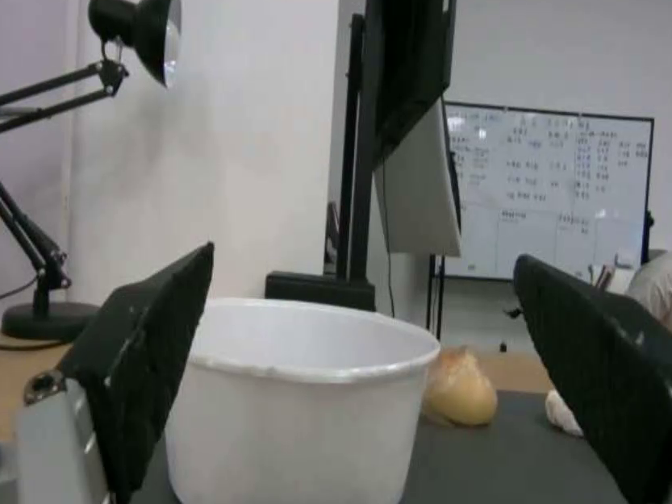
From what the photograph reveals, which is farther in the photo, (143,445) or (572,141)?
(572,141)

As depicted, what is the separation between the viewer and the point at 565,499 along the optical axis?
12.02 inches

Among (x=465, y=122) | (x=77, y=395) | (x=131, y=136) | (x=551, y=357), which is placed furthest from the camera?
(x=465, y=122)

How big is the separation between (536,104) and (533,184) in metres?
0.433

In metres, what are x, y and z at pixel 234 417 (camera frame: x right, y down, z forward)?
(-0.057, 0.070, 0.217)

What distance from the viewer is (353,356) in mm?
385

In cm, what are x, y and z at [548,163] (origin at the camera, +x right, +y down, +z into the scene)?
(150.1, -46.9, 277.3)

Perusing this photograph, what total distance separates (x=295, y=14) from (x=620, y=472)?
33.17 inches

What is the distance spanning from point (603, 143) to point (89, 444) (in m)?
3.384

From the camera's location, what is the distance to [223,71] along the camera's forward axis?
2.638 feet

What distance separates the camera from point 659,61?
278.4 centimetres

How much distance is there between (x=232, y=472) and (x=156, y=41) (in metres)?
0.574

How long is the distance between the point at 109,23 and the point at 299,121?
1.155 feet

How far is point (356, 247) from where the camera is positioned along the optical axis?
0.954 metres

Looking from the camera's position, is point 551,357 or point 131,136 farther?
point 131,136

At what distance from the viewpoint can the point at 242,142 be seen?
808mm

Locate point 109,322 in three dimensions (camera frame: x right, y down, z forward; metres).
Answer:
(-0.048, 0.011, 0.082)

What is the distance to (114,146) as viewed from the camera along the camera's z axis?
0.792 metres

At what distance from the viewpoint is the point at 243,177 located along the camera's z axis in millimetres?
808

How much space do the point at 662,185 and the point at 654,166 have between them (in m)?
0.123

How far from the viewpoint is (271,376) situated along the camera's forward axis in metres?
0.205

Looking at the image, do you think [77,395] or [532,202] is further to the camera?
[532,202]

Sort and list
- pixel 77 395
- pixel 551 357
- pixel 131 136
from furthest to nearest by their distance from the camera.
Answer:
pixel 131 136
pixel 551 357
pixel 77 395
